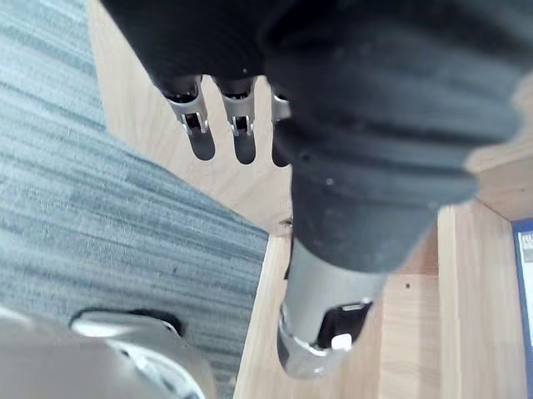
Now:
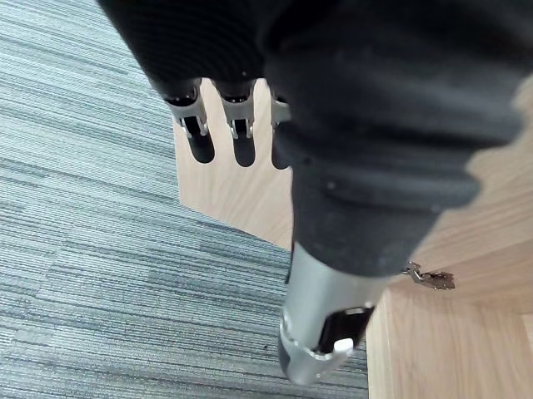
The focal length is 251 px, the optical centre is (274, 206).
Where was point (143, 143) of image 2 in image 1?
[80, 62]
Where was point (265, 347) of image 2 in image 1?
[174, 270]
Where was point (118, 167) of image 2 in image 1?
[50, 83]
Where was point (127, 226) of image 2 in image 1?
[53, 144]
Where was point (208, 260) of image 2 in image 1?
[133, 191]
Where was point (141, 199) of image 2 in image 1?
[71, 120]
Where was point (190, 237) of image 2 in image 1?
[117, 167]
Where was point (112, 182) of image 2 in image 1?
[42, 97]
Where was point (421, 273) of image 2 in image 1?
hidden
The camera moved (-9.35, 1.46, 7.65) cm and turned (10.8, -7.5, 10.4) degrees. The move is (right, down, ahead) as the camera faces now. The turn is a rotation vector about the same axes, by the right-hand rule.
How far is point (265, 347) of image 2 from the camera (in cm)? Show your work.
Match in image 1: (174, 270)
Lens distortion: small
With the camera's turn undone = (174, 270) rotated by (-10.8, 7.5, -10.4) degrees = (222, 335)
Shift in x = 222 - 265 = -43 px
Pixels from centre = 222 - 274 = -52 px
Depth = (focal length * move right - pixels from centre * move ahead) / shift = (251 * (-9.35) - (-52) * 7.65) / (-43) = (-2346.85 - (-397.8)) / (-43) = -1949.05 / (-43) = 45.3 cm
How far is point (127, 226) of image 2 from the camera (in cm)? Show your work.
Match in image 1: (53, 144)
Lens distortion: small
With the camera's turn undone = (53, 144) rotated by (-10.8, 7.5, -10.4) degrees = (105, 229)
Shift in x = 105 - 127 = -22 px
Pixels from centre = 105 - 274 = -169 px
Depth = (focal length * move right - pixels from centre * move ahead) / shift = (251 * (-9.35) - (-169) * 7.65) / (-22) = (-2346.85 - (-1292.85)) / (-22) = -1054 / (-22) = 47.9 cm
